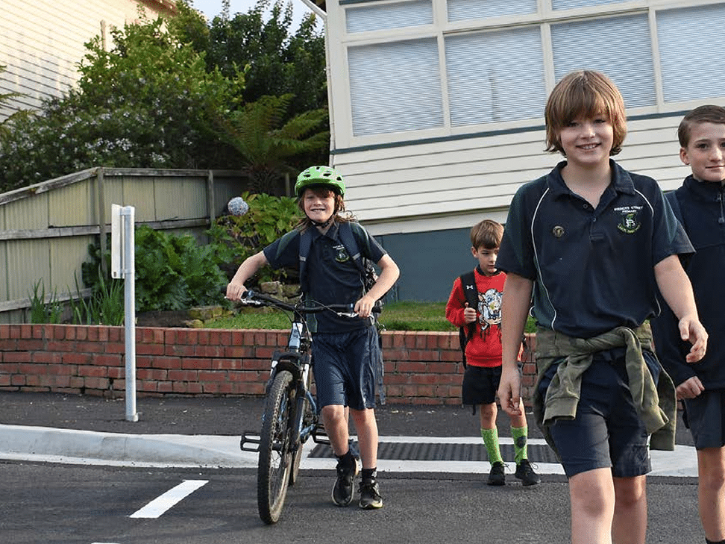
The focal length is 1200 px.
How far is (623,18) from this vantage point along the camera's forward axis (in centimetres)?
1438

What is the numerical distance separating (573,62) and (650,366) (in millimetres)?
11122

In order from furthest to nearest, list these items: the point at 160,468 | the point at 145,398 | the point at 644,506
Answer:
the point at 145,398
the point at 160,468
the point at 644,506

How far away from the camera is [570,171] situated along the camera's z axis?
153 inches

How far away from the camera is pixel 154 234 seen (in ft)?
44.0

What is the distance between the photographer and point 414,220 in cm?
1446

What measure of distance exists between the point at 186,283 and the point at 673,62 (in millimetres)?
6310

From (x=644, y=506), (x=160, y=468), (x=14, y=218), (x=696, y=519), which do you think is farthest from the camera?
(x=14, y=218)

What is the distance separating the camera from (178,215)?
16.3 metres

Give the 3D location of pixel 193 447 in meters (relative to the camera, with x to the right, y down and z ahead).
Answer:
(-1.11, 1.15, 7.82)

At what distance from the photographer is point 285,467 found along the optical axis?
19.8 feet

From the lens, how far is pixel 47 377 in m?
10.7

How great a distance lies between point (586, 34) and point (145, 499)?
9.73 meters

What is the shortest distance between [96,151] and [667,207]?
13.4 metres

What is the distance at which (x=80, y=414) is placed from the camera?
9.38m

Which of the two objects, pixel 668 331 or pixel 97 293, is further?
pixel 97 293

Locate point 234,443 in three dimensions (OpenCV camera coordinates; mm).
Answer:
(-862, 1156, 8057)

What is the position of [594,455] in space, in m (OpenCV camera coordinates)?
(0.70, 0.55, 3.64)

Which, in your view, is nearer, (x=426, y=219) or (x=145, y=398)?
(x=145, y=398)

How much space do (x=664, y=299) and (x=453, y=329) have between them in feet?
22.8

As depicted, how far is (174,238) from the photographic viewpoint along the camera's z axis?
1348cm

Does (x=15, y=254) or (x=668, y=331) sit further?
(x=15, y=254)

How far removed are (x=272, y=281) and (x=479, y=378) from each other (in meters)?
6.86
